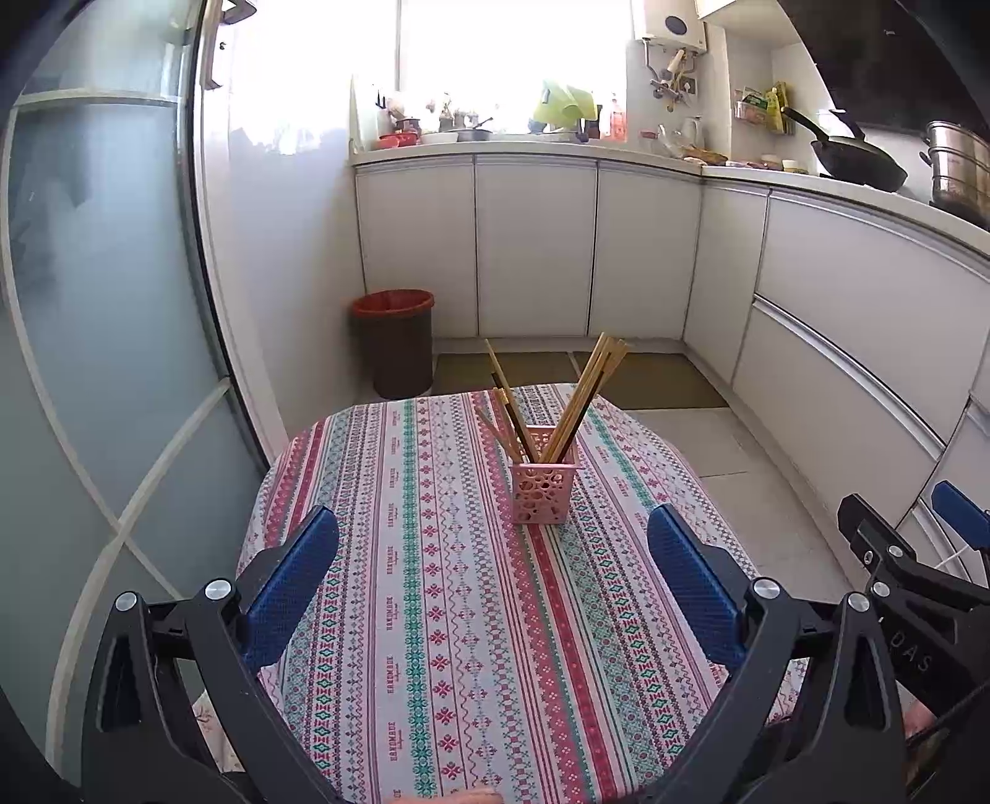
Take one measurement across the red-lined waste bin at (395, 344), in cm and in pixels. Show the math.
Physical size ≈ 21.9 cm
Edges: (361, 343), (431, 343)
Size in the image = 431 - 361 = 70 px
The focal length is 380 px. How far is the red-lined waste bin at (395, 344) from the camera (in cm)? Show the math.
Distance = focal length * physical size / size in the image = 380 * 21.9 / 70 = 118.9 cm
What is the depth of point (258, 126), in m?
0.453
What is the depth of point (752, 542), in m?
0.675
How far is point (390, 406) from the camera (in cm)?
67.0
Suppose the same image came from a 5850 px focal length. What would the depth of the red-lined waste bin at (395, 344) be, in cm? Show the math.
Distance = focal length * physical size / size in the image = 5850 * 21.9 / 70 = 1830.2 cm
